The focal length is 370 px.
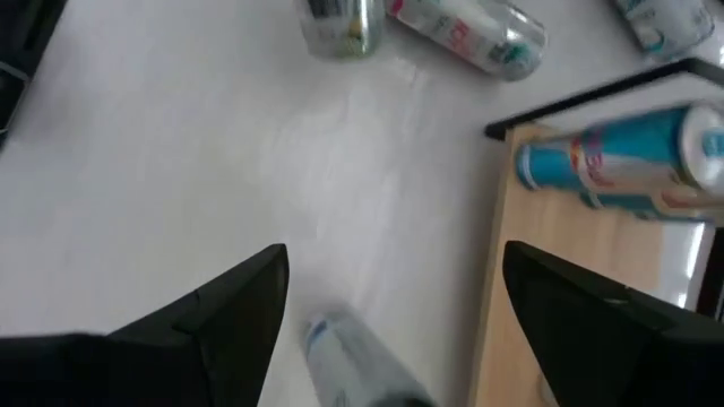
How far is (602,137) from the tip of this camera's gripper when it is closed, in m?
0.21

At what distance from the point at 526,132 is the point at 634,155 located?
0.11m

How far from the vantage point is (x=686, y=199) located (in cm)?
26.0

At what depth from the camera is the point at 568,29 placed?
1.306 feet

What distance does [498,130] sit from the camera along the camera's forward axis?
35.3 cm

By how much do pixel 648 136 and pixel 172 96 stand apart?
1.079 feet

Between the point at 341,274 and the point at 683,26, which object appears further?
the point at 683,26

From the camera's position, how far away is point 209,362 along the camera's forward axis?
62mm

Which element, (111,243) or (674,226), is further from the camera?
(674,226)

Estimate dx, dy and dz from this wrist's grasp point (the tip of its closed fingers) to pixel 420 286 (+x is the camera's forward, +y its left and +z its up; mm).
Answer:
(241, -48, -61)

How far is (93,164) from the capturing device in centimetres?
27.4

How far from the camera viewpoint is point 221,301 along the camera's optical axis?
69 millimetres

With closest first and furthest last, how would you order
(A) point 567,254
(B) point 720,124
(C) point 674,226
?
(B) point 720,124 < (A) point 567,254 < (C) point 674,226

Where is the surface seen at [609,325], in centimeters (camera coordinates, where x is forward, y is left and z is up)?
(6.7, -4.6, -2.3)

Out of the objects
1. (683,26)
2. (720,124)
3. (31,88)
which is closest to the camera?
(720,124)

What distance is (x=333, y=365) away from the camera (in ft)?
0.74

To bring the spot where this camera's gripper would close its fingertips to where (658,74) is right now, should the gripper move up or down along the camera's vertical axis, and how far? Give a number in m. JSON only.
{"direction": "up", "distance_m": 0.093}

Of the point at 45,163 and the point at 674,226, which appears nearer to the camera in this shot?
the point at 45,163

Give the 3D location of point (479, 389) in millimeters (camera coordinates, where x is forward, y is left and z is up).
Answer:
(319, -105, -163)

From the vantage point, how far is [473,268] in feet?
1.20

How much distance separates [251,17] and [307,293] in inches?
9.35

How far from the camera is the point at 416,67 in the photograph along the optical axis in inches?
13.68

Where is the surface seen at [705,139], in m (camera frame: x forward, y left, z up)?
(0.204, -0.194, 0.035)

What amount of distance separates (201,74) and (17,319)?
0.734ft

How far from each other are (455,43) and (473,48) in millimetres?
16

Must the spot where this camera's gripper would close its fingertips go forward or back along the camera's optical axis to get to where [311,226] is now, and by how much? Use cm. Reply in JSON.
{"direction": "forward", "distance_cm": 21.2}

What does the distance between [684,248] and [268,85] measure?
0.52m
